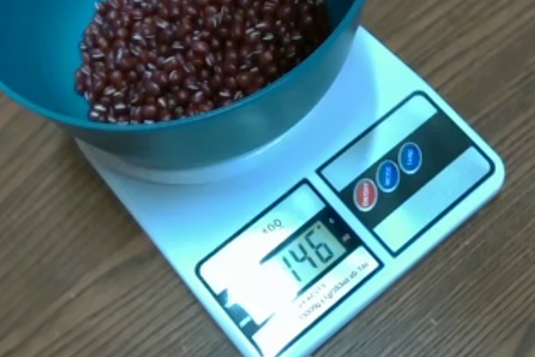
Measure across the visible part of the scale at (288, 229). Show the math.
Actual size: about 15.0 cm
Edges: (173, 266), (414, 73)
Size in the image = sqrt((414 - 173)^2 + (266 - 73)^2) = 309 px
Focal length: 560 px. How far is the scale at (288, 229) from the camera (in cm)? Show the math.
Distance from the camera = focal length * actual size / size in the image = 560 * 15.0 / 309 = 27.2 cm
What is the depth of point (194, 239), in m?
0.259
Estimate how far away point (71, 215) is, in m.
0.290
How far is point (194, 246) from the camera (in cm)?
25.8
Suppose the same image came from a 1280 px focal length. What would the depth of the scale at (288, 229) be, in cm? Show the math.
Distance from the camera = focal length * actual size / size in the image = 1280 * 15.0 / 309 = 62.1 cm
